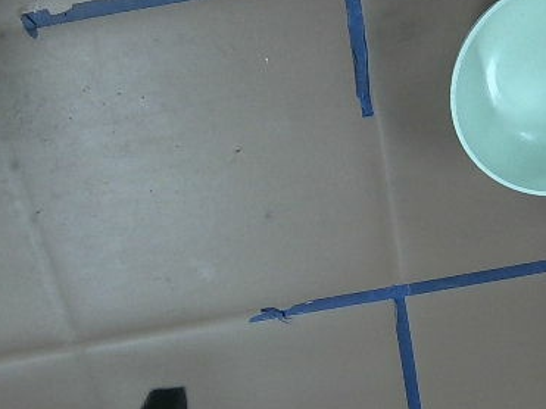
A string stretched from the spot at pixel (94, 199) to the spot at pixel (36, 212) would measure 4.2 cm.
The z-distance from the camera to the spot at pixel (36, 212) is 48.9 cm.
From the viewpoint of this photo, the spot at pixel (136, 161) is 47.0 cm away.
In the real scene, the spot at pixel (283, 28) and the spot at pixel (62, 327) are separated by 27.5 cm, point to point.
Looking through the camera, the spot at pixel (94, 199) is about 48.3 cm away.
